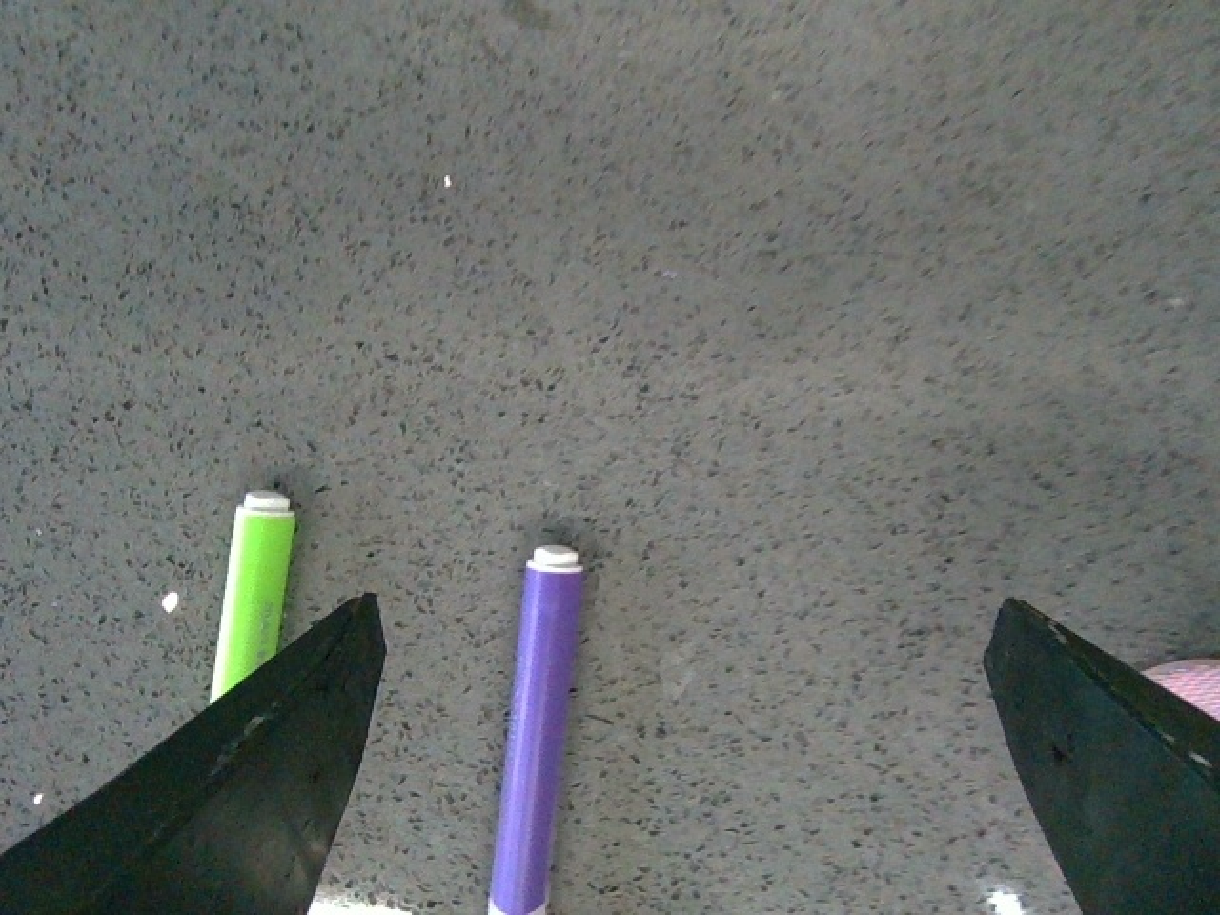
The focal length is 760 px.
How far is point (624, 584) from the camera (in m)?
0.210
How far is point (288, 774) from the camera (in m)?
0.076
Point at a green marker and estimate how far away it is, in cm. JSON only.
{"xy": [264, 523], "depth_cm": 20.4}
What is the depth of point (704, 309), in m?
0.212
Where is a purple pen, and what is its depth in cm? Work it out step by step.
Pixel: (553, 572)
Opposite edges: (510, 728), (563, 734)
Span in the image = sqrt((563 - 510)**2 + (734 - 728)**2) = 53 px
Physical span ~ 1.4 cm
Depth = focal length * physical span / span in the image = 760 * 1.4 / 53 = 20.1 cm
